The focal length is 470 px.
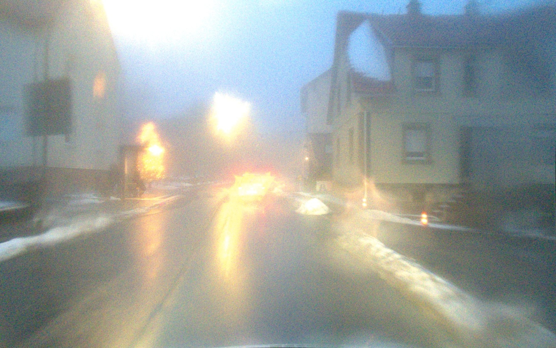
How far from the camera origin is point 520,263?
784cm

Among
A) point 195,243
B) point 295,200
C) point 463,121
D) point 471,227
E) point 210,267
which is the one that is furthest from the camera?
point 295,200

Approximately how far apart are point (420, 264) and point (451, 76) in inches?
575

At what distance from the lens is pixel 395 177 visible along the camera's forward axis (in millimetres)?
19579

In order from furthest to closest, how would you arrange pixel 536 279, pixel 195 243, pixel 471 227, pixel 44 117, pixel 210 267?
1. pixel 471 227
2. pixel 44 117
3. pixel 195 243
4. pixel 210 267
5. pixel 536 279

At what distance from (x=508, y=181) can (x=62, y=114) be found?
52.8 feet

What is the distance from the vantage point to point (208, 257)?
844 cm

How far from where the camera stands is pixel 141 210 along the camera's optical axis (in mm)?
17915

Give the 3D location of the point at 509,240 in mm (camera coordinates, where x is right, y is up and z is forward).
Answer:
(6556, -1914, 13531)

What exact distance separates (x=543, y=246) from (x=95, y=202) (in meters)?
16.9

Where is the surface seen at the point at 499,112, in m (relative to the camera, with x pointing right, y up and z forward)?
(9.08, 2.33, 19.59)

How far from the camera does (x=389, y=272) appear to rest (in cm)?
696

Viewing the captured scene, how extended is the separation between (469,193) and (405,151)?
9.77ft

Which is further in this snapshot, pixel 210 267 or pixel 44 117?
pixel 44 117

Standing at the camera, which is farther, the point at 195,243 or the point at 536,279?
the point at 195,243

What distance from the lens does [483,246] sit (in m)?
10.8

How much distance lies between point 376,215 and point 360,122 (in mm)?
4598

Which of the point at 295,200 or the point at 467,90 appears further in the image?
the point at 295,200

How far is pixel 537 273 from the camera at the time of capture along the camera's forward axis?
688 centimetres

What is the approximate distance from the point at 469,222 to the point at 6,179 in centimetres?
1959

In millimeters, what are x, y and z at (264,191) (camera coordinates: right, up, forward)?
(-953, -1021, 24888)

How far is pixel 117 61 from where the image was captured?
28333 mm

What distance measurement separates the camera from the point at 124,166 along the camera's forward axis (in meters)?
22.4
